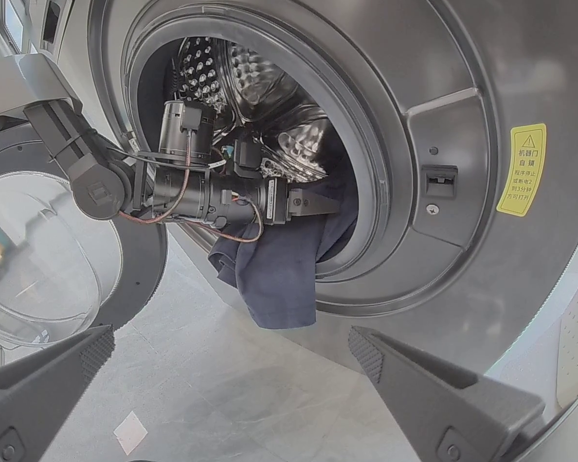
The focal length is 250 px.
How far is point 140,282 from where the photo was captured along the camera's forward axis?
0.408 metres

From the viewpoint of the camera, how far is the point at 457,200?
0.481ft

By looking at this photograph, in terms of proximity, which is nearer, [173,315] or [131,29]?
[131,29]

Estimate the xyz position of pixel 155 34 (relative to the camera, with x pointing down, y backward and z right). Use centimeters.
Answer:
(-16.2, -14.9, -10.1)

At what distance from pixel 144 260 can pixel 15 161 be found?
0.882 feet

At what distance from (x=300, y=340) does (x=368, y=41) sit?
540mm

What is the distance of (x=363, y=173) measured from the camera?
168mm

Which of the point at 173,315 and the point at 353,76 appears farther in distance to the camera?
the point at 173,315

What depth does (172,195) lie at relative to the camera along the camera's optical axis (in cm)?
19.9

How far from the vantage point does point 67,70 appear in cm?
24.5

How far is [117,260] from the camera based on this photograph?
14.36 inches

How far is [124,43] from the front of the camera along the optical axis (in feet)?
0.577

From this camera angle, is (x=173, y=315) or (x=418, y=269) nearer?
(x=418, y=269)

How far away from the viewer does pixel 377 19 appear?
97 millimetres

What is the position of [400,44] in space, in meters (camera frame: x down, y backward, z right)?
(-0.087, -0.102, 0.059)

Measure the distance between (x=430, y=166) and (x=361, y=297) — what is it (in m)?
0.181

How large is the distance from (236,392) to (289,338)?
0.568 ft
